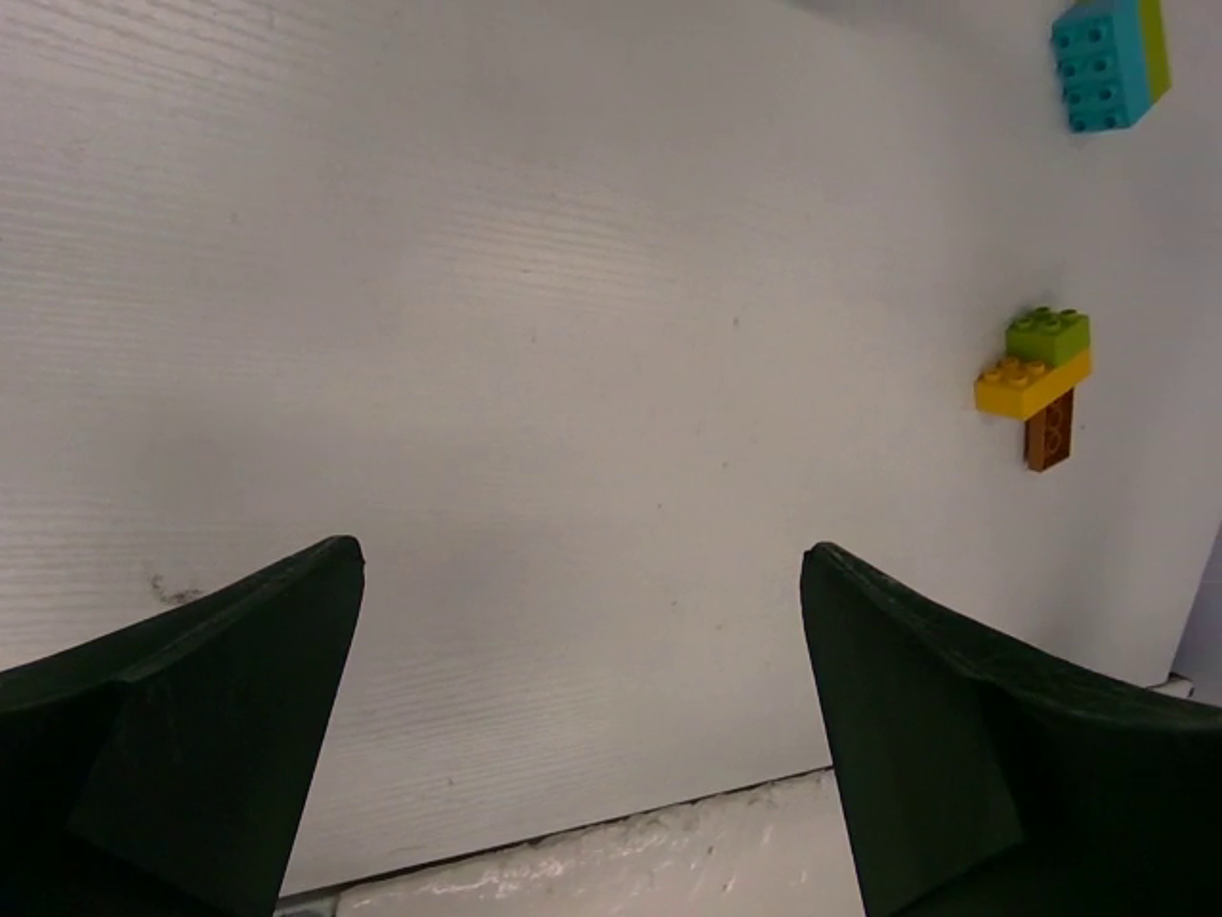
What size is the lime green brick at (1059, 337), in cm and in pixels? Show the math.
Real size ~ 4.5 cm
Edges: (1007, 337), (1089, 337)
Size in pixels = 1089 - 1007 = 82 px
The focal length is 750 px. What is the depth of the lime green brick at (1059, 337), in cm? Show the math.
Depth = focal length * real size / size in pixels = 750 * 4.5 / 82 = 41.2 cm
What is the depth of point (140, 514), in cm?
24.4
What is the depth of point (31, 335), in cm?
21.8
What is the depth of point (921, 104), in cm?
36.3
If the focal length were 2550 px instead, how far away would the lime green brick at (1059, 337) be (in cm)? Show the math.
Depth = focal length * real size / size in pixels = 2550 * 4.5 / 82 = 139.9 cm
